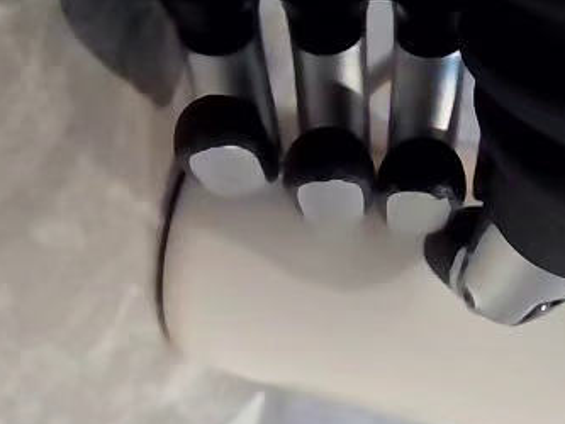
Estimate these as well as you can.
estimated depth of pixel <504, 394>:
13.1 centimetres
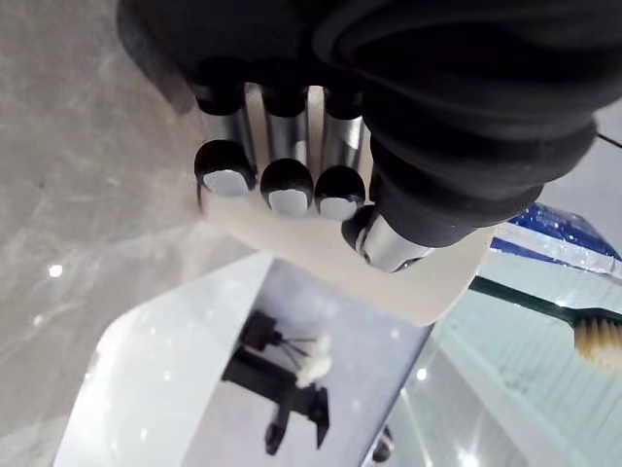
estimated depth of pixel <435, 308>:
13.2 centimetres
